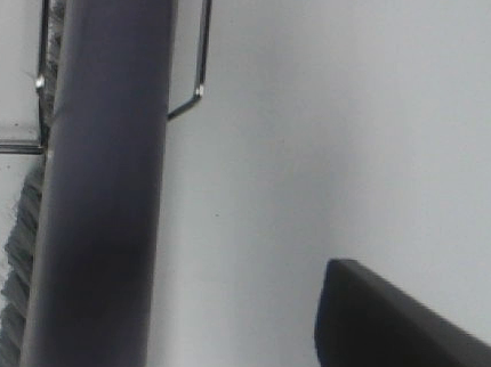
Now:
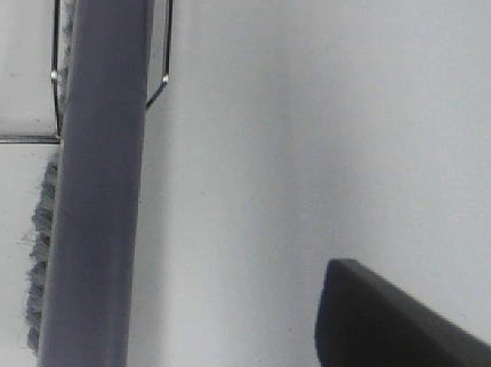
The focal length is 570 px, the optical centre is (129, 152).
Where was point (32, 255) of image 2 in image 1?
[4, 293]
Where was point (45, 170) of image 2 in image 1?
[22, 187]
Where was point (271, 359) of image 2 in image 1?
out of view
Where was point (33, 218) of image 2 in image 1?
[6, 247]
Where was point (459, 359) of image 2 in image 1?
on the gripper
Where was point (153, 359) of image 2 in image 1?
out of view
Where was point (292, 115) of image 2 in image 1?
[323, 125]
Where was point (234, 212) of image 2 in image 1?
[251, 241]
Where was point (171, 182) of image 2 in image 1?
[177, 204]
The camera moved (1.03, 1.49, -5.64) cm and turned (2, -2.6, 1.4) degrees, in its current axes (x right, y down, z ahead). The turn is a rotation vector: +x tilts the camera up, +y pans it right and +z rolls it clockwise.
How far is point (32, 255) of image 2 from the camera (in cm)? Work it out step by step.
Match in image 1: (4, 293)
Lens distortion: small
With the camera's turn undone = (4, 293) rotated by (-2, 2.6, -1.4) degrees = (34, 316)
Shift in y = 316 − 255 = 61 px
Pixels from centre = 316 − 152 = 164 px
Depth = (focal length × move down − pixels from centre × move ahead) / shift = (570 × 1.49 − 164 × (-5.64)) / 61 = (849.3 − (-924.96)) / 61 = 1774.26 / 61 = 29.1 cm
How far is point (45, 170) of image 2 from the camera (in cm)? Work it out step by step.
Match in image 1: (22, 187)
Lens distortion: small
With the camera's turn undone = (22, 187) rotated by (-2, 2.6, -1.4) degrees = (49, 209)
Shift in y = 209 − 170 = 39 px
Pixels from centre = 209 − 152 = 57 px
Depth = (focal length × move down − pixels from centre × move ahead) / shift = (570 × 1.49 − 57 × (-5.64)) / 39 = (849.3 − (-321.48)) / 39 = 1170.78 / 39 = 30.0 cm
